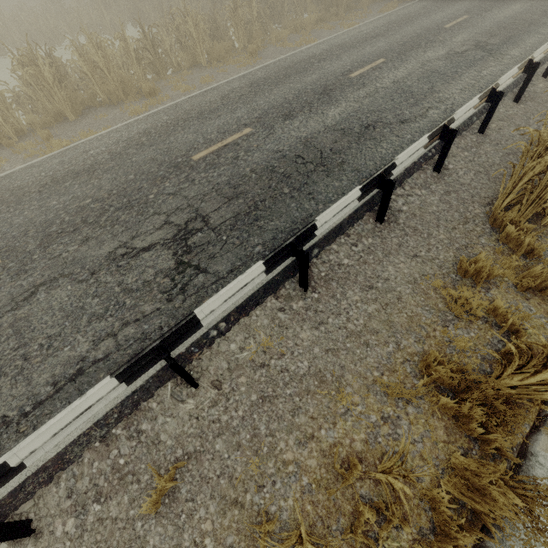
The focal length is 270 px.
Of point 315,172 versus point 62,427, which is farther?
point 315,172

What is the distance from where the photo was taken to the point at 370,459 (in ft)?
9.55

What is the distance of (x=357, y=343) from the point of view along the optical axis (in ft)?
12.1

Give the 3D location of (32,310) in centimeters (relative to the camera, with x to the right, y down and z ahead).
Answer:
(-364, 55, 414)

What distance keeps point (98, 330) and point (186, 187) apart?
325cm

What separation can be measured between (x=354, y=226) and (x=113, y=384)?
4247mm

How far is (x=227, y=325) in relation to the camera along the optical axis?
12.8ft

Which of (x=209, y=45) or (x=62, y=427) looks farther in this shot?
(x=209, y=45)

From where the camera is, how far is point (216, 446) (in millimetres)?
3102

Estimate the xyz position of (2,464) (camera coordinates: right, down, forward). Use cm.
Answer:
(-238, 167, 240)

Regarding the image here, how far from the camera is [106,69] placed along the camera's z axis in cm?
889

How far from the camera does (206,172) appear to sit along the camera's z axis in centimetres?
595

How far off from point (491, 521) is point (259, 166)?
20.2 ft

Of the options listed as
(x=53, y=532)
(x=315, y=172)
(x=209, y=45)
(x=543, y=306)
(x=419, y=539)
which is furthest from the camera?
(x=209, y=45)

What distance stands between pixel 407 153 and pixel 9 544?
7137 millimetres

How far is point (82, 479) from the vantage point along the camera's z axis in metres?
2.99

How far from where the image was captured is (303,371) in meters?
3.52

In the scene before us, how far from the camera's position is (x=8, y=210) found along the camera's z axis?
5.76m

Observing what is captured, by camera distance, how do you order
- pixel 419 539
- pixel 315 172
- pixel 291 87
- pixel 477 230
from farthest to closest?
pixel 291 87 > pixel 315 172 > pixel 477 230 > pixel 419 539

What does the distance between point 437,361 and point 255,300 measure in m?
2.42

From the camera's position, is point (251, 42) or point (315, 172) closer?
point (315, 172)

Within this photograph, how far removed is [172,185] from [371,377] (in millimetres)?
5159

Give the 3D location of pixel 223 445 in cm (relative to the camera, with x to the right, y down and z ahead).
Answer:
(-57, 194, 310)
